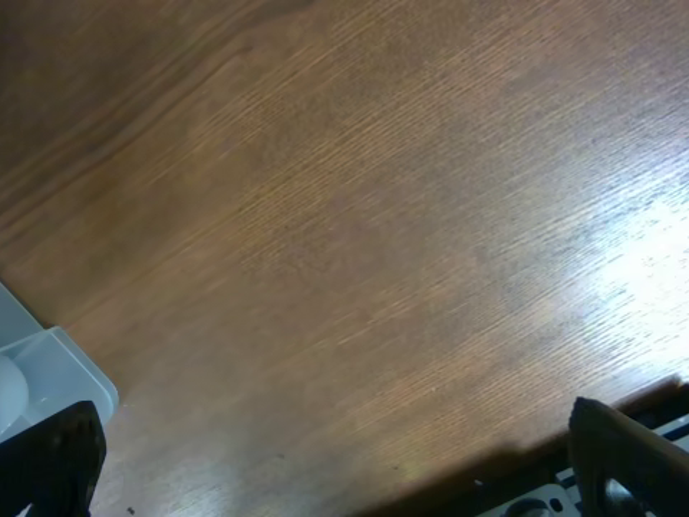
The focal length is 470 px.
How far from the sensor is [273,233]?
292 millimetres

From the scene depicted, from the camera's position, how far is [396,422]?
12.62 inches

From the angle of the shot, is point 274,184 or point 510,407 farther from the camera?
point 510,407

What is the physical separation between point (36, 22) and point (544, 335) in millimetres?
365

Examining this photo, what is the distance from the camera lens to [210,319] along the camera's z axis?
1.015 ft

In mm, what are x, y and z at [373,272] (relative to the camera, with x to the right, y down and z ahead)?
(18, 9, 294)

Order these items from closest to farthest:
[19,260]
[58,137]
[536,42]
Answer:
[536,42] < [58,137] < [19,260]

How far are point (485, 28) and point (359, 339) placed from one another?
7.79 inches

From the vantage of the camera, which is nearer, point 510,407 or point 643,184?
point 643,184

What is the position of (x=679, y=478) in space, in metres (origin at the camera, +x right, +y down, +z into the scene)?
(0.047, 0.031, 0.067)

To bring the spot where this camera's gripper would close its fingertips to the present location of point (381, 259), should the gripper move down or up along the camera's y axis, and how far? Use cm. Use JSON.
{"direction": "up", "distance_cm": 3.4}

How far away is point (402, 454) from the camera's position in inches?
12.86

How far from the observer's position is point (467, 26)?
256mm

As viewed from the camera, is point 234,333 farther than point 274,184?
Yes

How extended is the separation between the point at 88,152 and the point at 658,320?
37.0 cm

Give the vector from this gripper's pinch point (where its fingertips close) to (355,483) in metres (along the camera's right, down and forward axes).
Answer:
(0.012, 0.127, 0.240)

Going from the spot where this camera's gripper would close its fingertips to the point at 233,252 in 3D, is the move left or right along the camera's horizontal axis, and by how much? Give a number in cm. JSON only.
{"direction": "left", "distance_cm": 6.7}

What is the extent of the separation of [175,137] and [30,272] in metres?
0.142

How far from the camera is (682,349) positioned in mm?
296

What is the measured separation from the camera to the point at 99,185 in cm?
29.0

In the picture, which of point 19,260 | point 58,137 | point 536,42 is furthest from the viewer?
point 19,260

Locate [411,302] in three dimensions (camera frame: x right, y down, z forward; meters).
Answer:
(0.042, 0.028, 0.298)

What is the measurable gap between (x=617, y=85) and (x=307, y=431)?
0.941 ft

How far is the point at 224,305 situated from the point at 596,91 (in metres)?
0.255

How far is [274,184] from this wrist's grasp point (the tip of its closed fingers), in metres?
0.209

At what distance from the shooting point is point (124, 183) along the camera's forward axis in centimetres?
28.9

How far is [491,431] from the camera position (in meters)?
0.318
